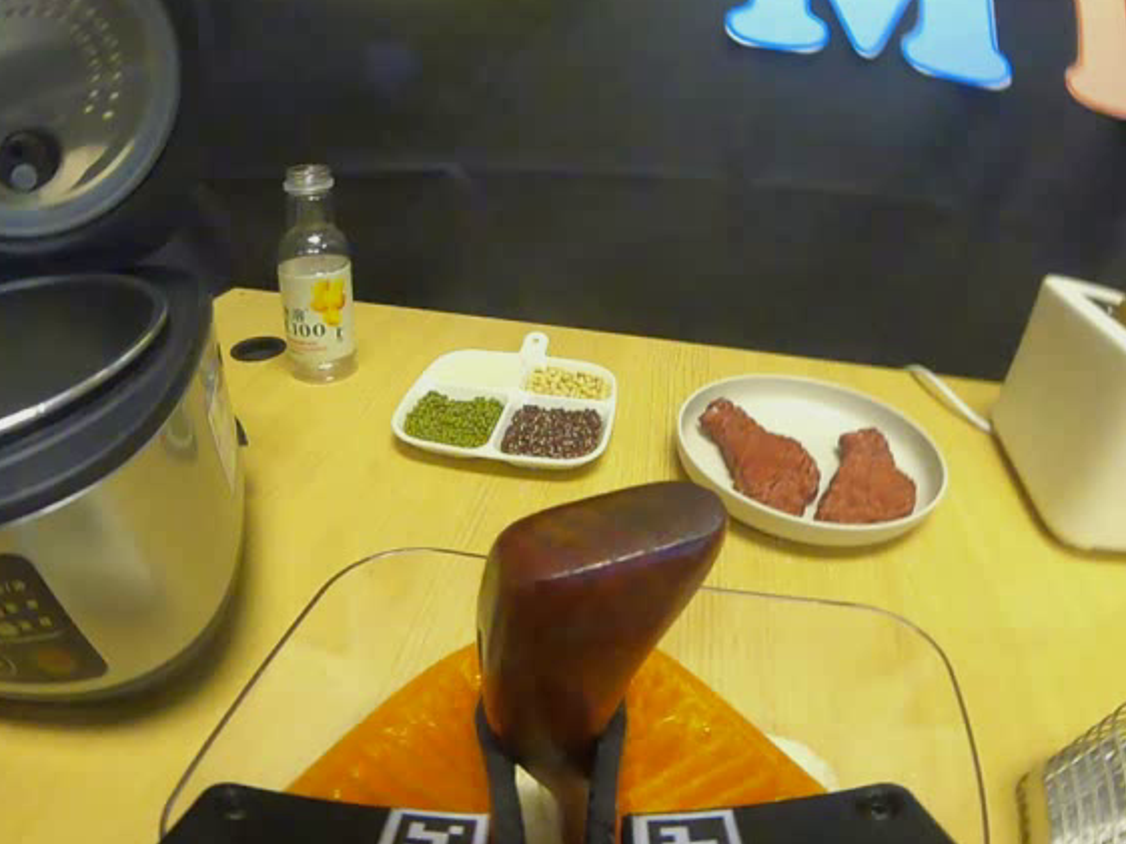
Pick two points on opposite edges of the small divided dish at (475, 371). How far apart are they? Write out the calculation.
Actual size ≈ 16.6 cm
Edge pixels: (413, 382), (613, 411)
Size in the image = √((613 - 413)² + (411 - 382)²) = 202 px
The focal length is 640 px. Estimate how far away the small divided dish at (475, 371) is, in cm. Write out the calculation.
Depth = focal length · actual size / size in the image = 640 · 16.6 / 202 = 52.6 cm
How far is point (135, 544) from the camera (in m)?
0.181
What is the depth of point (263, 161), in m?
0.674
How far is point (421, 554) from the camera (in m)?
0.342
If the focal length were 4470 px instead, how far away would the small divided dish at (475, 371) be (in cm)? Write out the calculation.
Depth = focal length · actual size / size in the image = 4470 · 16.6 / 202 = 367.3 cm
